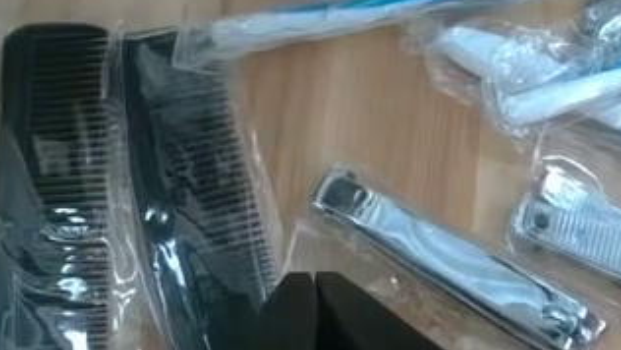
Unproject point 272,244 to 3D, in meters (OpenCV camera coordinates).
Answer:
(-0.010, 0.018, 0.162)

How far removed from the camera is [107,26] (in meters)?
0.172

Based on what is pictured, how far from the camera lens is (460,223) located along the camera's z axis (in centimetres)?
17.2

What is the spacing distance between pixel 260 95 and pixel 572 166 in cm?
8.9

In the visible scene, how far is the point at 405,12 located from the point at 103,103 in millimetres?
89

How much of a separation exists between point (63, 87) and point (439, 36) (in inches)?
4.17

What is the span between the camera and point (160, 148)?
16.4 centimetres

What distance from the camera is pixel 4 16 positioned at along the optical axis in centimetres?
16.8

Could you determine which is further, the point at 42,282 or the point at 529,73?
the point at 529,73

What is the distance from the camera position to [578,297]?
0.563 ft

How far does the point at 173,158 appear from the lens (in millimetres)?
164

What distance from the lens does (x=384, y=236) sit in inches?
6.54

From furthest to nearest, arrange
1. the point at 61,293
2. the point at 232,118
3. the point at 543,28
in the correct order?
the point at 543,28 > the point at 232,118 > the point at 61,293

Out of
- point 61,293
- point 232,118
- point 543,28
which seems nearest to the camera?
point 61,293

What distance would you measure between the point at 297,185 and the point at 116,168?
1.85 inches

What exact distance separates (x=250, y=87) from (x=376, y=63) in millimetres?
36

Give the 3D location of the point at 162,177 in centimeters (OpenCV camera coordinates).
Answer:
(-3.8, 0.1, 16.2)

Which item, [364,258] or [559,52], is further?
[559,52]

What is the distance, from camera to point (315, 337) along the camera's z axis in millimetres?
80

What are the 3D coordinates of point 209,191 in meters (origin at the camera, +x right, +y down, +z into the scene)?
(-0.026, 0.004, 0.163)

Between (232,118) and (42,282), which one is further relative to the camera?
(232,118)

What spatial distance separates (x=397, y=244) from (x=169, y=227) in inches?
2.31

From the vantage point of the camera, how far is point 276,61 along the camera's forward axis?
0.177 metres
